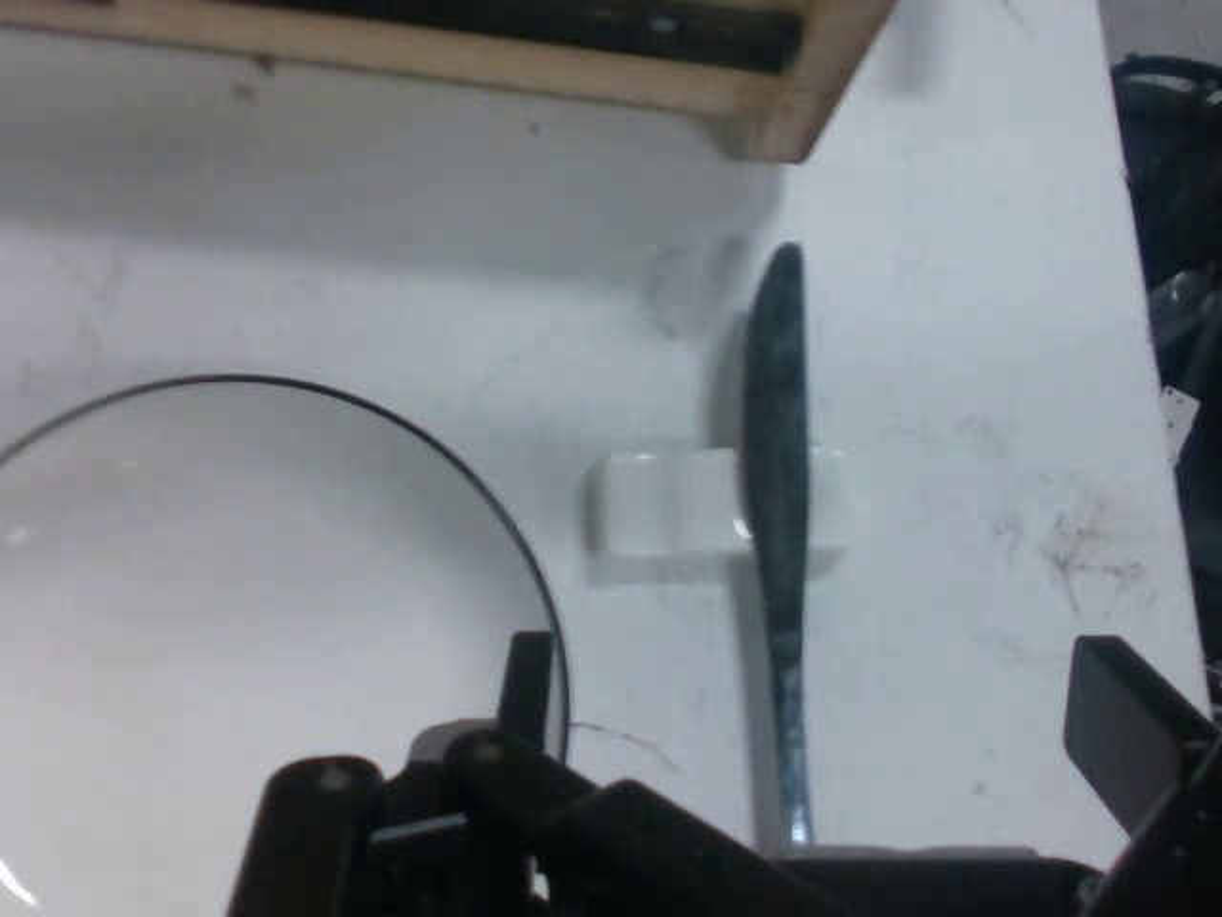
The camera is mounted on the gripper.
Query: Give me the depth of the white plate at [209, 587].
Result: about 321 mm
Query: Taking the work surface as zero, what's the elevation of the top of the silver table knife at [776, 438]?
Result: about 27 mm
